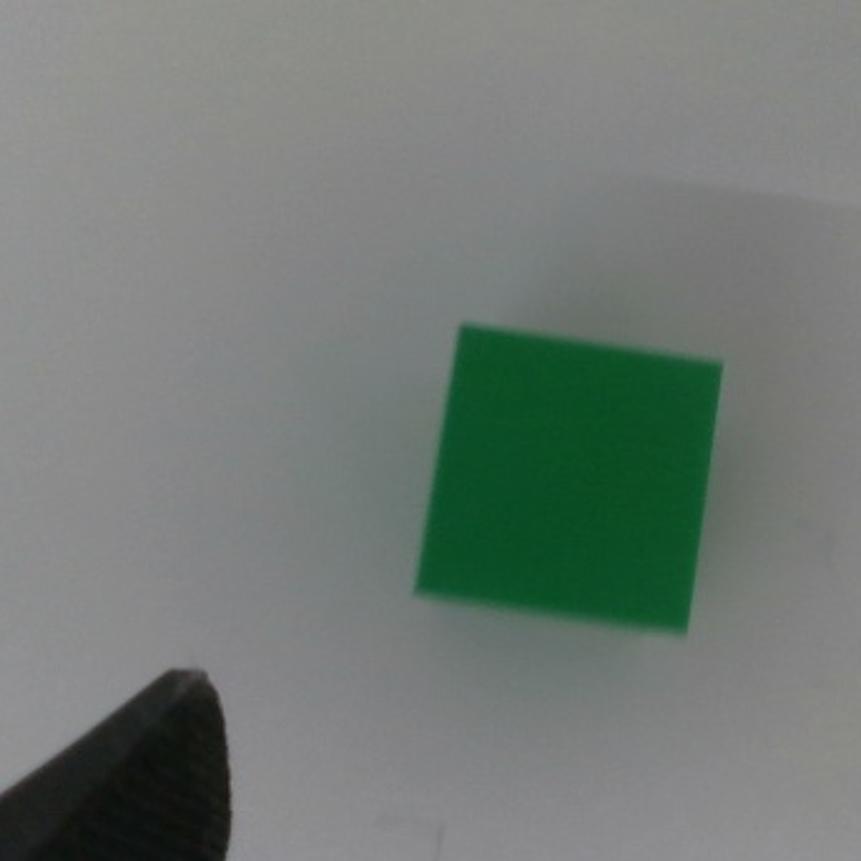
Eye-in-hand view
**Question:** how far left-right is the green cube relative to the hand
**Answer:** 0.3 inches to the right.

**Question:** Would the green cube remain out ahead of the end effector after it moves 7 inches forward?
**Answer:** No.

